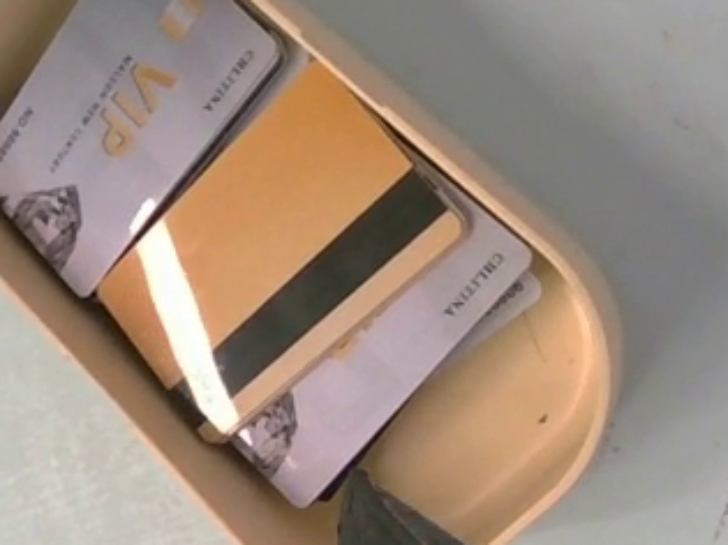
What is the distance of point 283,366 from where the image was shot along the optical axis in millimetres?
248

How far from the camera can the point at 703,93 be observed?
0.244 meters

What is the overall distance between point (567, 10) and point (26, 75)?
14.2cm

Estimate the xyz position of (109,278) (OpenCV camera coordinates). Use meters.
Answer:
(-0.068, 0.001, 0.263)

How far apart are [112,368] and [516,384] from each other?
0.103 m

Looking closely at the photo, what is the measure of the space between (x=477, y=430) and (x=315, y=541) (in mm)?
49

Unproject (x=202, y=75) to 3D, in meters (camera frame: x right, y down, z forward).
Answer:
(-0.041, -0.049, 0.251)

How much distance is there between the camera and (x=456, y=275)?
9.32 inches

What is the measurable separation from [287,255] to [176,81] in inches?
2.07

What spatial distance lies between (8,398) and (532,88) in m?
0.185

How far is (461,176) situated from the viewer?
0.711ft

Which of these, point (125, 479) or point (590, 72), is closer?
point (590, 72)

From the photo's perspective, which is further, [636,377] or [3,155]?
[3,155]

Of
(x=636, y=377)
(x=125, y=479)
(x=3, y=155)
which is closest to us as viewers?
(x=636, y=377)

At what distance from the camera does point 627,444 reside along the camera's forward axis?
0.827 feet

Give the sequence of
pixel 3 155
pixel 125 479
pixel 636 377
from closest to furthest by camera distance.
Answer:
pixel 636 377 < pixel 3 155 < pixel 125 479

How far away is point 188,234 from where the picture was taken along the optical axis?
25.5 centimetres

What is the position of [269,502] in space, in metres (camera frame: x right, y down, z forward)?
(-0.025, 0.060, 0.256)

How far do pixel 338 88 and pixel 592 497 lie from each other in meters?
0.116

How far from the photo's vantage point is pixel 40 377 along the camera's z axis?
30.8 centimetres

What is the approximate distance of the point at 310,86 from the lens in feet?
0.794

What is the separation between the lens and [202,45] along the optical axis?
0.822 feet
